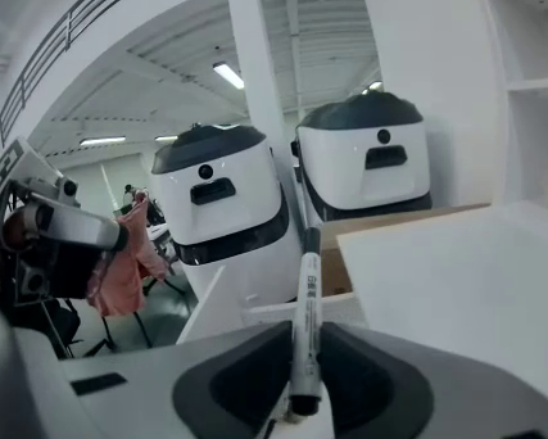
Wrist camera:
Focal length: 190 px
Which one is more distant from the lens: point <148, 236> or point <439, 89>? point <148, 236>
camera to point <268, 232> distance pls 81.3 cm
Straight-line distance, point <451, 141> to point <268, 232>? 89.4 cm
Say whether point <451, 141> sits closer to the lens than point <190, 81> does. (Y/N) Y
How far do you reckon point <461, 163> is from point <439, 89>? 35.5 cm
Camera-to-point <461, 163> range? 54.7 cm
